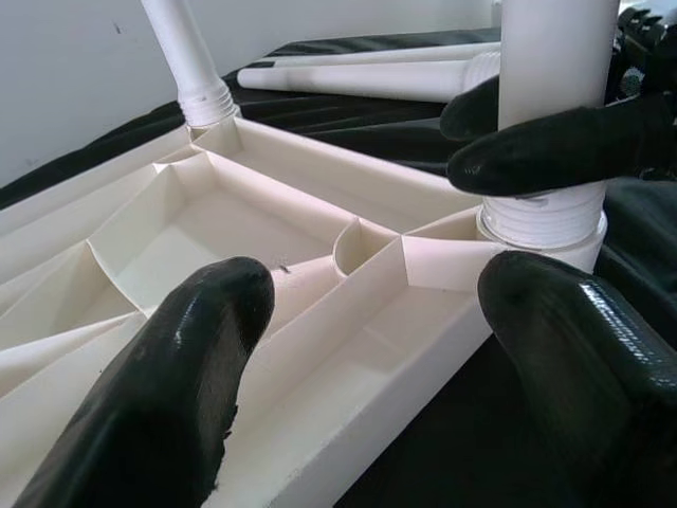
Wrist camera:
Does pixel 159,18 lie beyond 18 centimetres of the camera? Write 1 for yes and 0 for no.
1

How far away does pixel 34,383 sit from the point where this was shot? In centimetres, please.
Around 18.8 centimetres.

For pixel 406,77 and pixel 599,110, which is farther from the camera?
Pixel 406,77.

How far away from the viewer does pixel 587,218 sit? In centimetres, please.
Around 18.6 centimetres.

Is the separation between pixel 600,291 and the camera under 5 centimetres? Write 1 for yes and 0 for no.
0

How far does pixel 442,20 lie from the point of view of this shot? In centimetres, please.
Around 85.3 centimetres.

